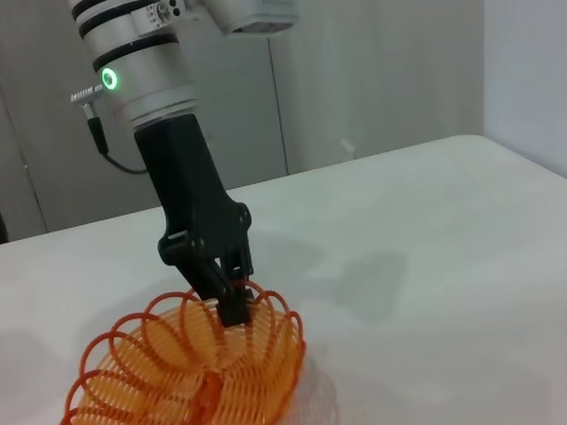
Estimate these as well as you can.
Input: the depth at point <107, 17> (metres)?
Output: About 0.421 m
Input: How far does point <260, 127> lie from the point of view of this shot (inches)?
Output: About 80.0 in
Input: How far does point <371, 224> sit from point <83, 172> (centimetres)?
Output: About 135.9 cm
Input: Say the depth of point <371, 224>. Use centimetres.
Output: About 70.8 cm
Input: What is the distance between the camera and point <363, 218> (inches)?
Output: About 28.3 in
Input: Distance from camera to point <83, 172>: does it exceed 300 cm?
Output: No
